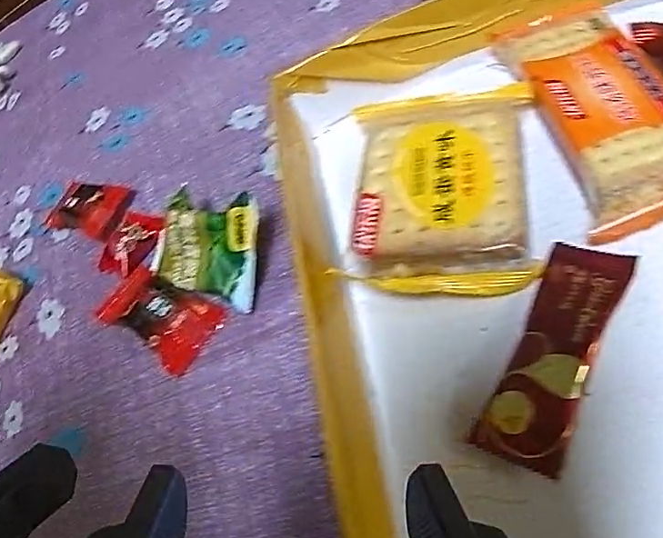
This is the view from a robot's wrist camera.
When you look at this picture and think about how far things are from the camera, which would you say is nearer, the surface at (499,47) or the surface at (657,209)? Answer in a sentence. -> Of the surface at (499,47) and the surface at (657,209), nearest the camera position is the surface at (657,209).
How far back from the lens is the surface at (402,369)? Answer in a sentence. -> The range from the camera to the surface at (402,369) is 20.4 centimetres.
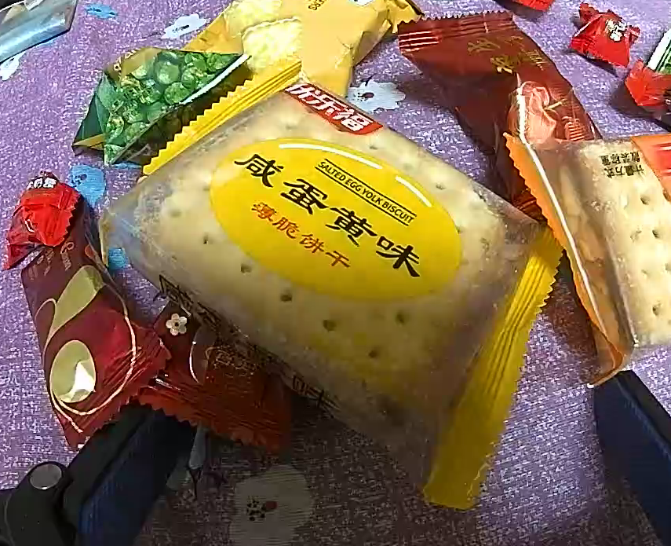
How far back from the lens is the surface at (490,513)? Answer in a sentence. -> The range from the camera to the surface at (490,513) is 9.7 centimetres.
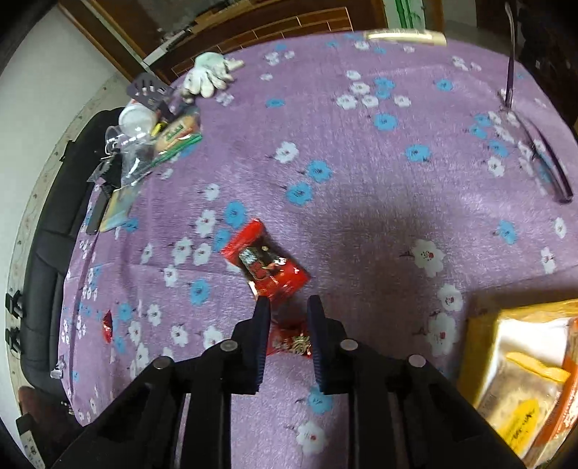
How far back from the lens is the surface at (264,114)? Answer in a sentence. -> The range from the camera to the surface at (264,114) is 23.7 centimetres.
